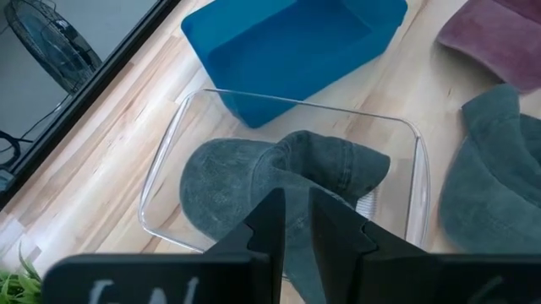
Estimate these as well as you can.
* **fingertips to the grey hat near (491, 193) (inches):** 10.4
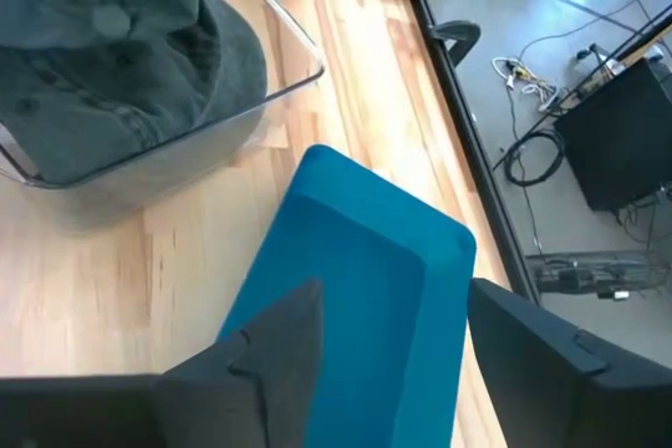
* **fingertips to the container near (223, 136) (inches):** 10.4
